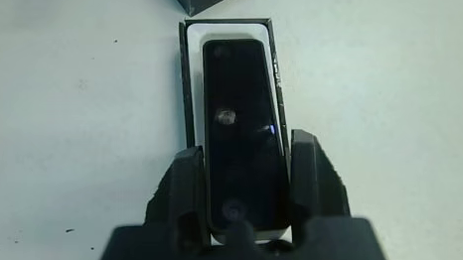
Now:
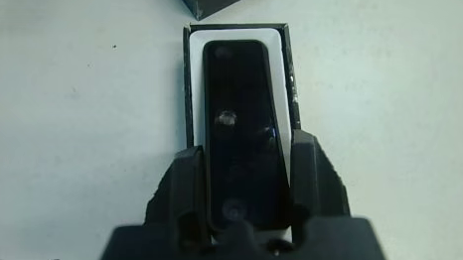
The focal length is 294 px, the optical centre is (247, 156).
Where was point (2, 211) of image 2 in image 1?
[19, 190]
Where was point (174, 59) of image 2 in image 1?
[170, 51]
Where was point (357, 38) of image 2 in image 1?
[334, 30]
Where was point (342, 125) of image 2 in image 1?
[321, 108]
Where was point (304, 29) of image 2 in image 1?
[286, 22]
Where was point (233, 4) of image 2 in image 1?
[222, 1]
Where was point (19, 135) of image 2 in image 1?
[32, 122]
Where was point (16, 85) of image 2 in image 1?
[27, 78]
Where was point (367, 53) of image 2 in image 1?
[343, 43]
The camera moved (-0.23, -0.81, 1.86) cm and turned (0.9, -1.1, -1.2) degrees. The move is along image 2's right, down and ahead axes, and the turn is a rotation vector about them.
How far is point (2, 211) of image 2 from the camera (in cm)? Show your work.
In image 1: (19, 190)
Lens distortion: small
With the camera's turn undone = (19, 190) rotated by (-0.9, 1.1, 1.2) degrees = (27, 189)
Shift in x = 27 - 2 = 25 px
Pixels from centre = 27 - 247 = -220 px
Depth = (focal length * move right - pixels from centre * move ahead) / shift = (294 * (-0.23) - (-220) * 1.86) / 25 = (-67.62 - (-409.2)) / 25 = 341.58 / 25 = 13.7 cm
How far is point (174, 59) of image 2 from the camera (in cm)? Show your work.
In image 1: (170, 51)
Lens distortion: small
With the camera's turn undone = (170, 51) rotated by (-0.9, 1.1, 1.2) degrees = (179, 55)
Shift in x = 179 - 174 = 5 px, too small to triangulate
Depth by eye ~ 15.4 cm
